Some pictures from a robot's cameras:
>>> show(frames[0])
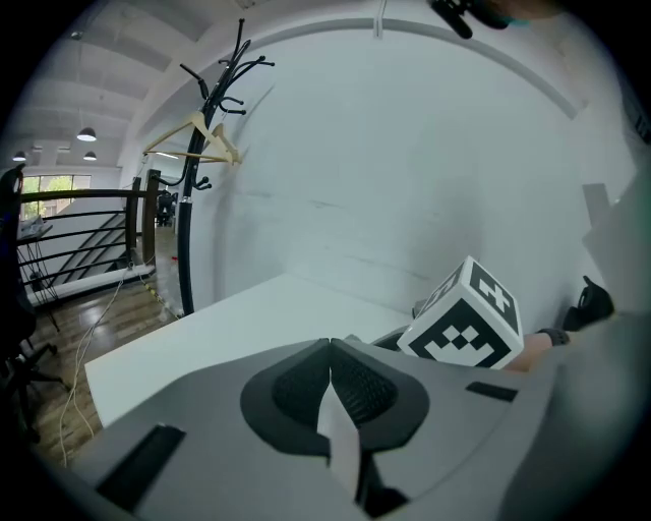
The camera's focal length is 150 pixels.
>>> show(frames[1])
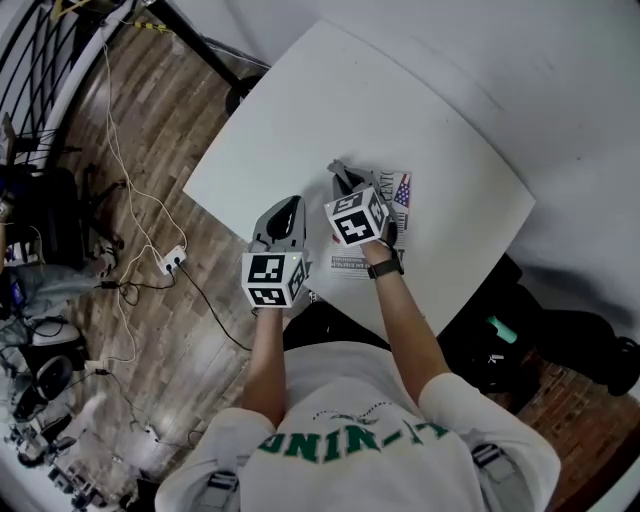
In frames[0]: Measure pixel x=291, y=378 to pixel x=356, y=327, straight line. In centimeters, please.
31.7 cm

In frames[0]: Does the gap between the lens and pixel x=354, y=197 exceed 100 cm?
nope

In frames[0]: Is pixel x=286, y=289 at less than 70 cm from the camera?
yep

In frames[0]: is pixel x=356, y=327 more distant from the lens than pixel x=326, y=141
nope

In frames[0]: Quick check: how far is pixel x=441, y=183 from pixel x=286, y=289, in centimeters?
59.1 cm

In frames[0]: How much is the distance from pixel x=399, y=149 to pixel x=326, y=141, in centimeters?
25.3 cm

